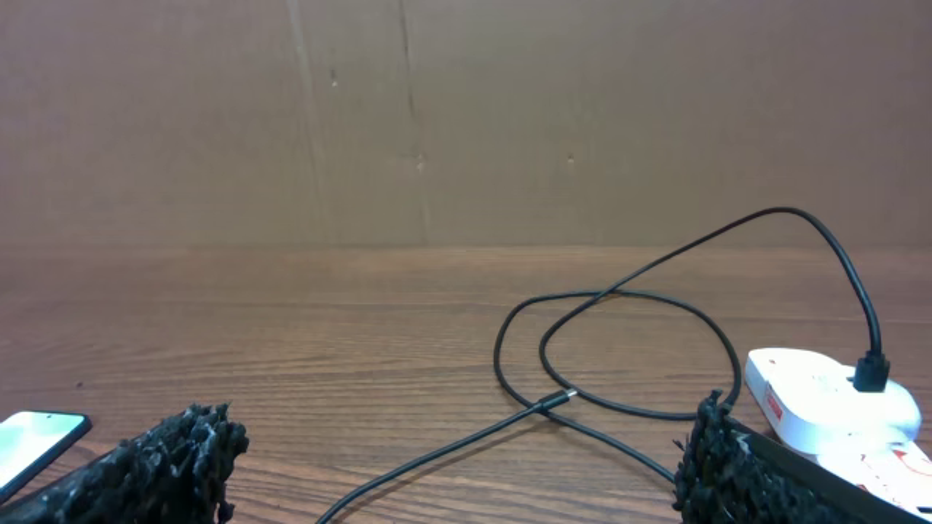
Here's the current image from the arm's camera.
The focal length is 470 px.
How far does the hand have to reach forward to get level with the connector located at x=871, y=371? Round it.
14 cm from the fingertips.
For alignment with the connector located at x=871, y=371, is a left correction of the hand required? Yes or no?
no
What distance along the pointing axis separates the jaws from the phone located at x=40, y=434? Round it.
20 cm in the pointing direction.
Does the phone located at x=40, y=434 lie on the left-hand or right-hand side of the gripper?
Looks like left.
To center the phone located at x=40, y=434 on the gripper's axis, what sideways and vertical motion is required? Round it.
In the gripper's own frame, pointing the fingers straight at the phone located at x=40, y=434 calls for a shift of 33 cm to the left and 20 cm down.
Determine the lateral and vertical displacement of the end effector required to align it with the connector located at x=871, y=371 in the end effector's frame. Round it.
Shift 23 cm to the right and 10 cm down.
